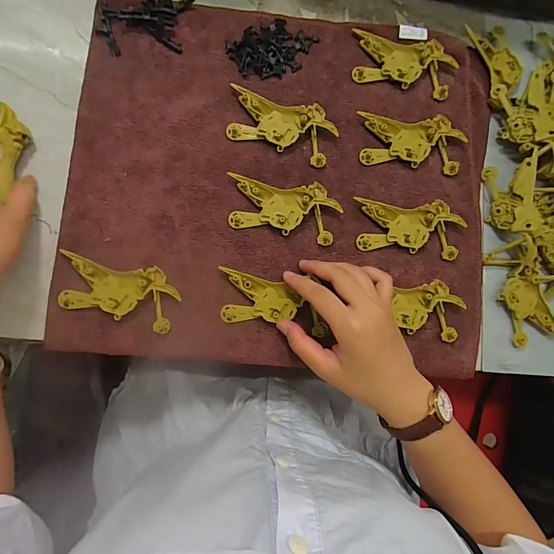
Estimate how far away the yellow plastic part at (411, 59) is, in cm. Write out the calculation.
Opposite edges: (359, 44), (458, 65)
Actual size: about 10.2 cm
Size in the image = sqrt((458 - 359)^2 + (65 - 44)^2) = 101 px
Focal length: about 360 px
Depth = focal length * actual size / size in the image = 360 * 10.2 / 101 = 36.4 cm
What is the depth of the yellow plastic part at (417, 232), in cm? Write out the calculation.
Opposite edges: (364, 213), (467, 225)
Actual size: about 9.9 cm
Size in the image = sqrt((467 - 364)^2 + (225 - 213)^2) = 104 px
Depth = focal length * actual size / size in the image = 360 * 9.9 / 104 = 34.3 cm
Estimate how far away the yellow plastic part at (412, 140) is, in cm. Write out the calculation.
Opposite edges: (363, 125), (468, 138)
Actual size: about 10.2 cm
Size in the image = sqrt((468 - 363)^2 + (138 - 125)^2) = 106 px
Depth = focal length * actual size / size in the image = 360 * 10.2 / 106 = 34.6 cm
